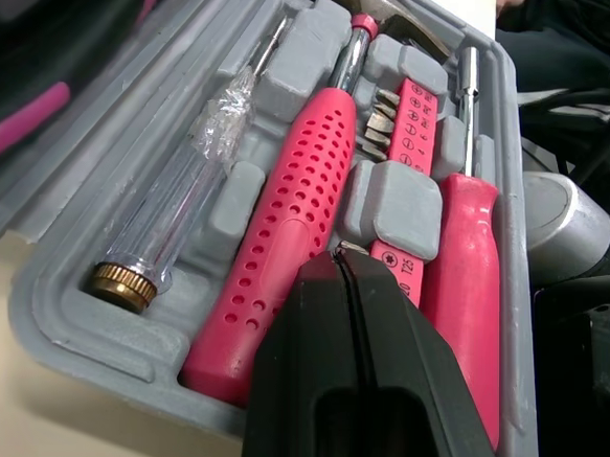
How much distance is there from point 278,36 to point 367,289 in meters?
0.103

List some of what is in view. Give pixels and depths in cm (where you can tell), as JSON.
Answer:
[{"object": "clear-handled screwdriver", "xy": [171, 229]}, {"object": "hammer", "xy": [307, 201], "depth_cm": 10.6}, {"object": "pink screwdriver", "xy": [469, 270], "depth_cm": 11.3}]

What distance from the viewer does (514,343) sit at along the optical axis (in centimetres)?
10.8

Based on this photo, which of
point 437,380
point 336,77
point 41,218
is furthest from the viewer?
point 336,77

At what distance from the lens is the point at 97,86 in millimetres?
104

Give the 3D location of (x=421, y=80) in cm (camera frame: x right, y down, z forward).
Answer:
(4.4, -5.7, 15.6)

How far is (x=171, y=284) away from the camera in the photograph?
3.71 inches

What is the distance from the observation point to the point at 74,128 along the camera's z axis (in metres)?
0.096

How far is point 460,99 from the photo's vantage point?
0.173 m

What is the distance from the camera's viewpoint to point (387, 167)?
0.121 metres

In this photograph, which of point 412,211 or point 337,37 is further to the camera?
point 337,37

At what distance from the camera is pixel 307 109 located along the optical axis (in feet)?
0.420

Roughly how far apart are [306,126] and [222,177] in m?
0.031

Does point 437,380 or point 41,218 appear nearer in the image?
point 437,380

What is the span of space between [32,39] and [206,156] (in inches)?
1.81

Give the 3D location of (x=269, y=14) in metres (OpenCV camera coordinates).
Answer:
(-0.013, -0.076, 0.144)

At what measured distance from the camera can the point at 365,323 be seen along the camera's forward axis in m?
0.065

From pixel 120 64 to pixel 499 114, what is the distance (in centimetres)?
14.3
